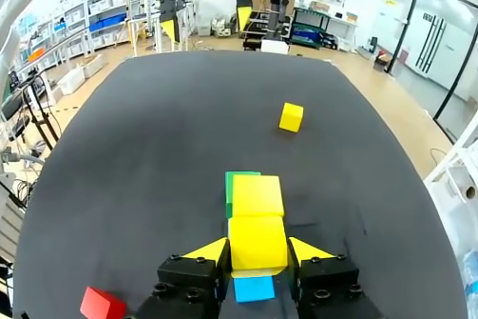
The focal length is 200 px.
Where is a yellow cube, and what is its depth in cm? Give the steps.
Pixel: (292, 116)
Endpoints: (288, 129), (295, 104)
Size in pixels = sqrt((295 - 288)^2 + (129 - 104)^2) = 26 px
True size: about 4.0 cm
Distance = focal length * true size / size in pixels = 200 * 4.0 / 26 = 30.8 cm
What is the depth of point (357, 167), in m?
0.281
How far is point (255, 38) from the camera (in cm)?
289.0
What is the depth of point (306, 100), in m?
0.380
